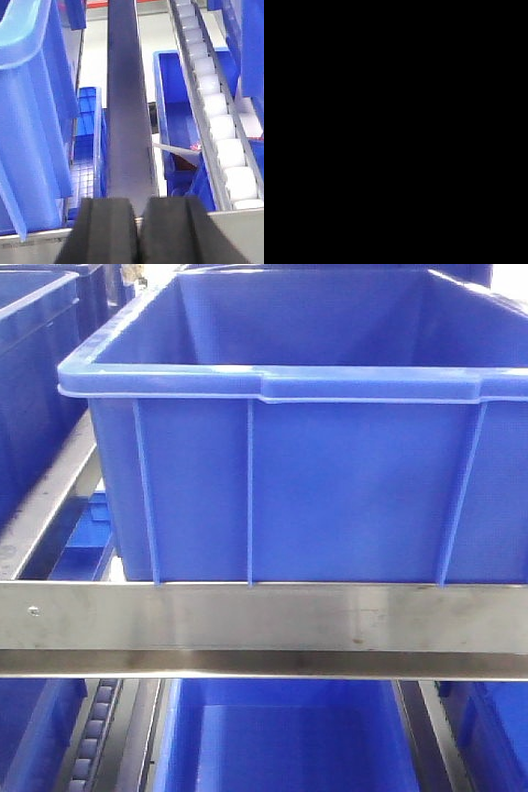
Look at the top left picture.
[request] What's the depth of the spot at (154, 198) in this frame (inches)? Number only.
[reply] 4
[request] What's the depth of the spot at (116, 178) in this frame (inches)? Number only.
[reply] 14
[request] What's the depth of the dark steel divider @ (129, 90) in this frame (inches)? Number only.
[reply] 18
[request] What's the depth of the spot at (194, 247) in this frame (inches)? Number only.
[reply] 4
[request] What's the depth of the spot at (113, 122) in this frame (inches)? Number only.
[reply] 16
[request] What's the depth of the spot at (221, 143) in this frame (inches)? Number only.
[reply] 17
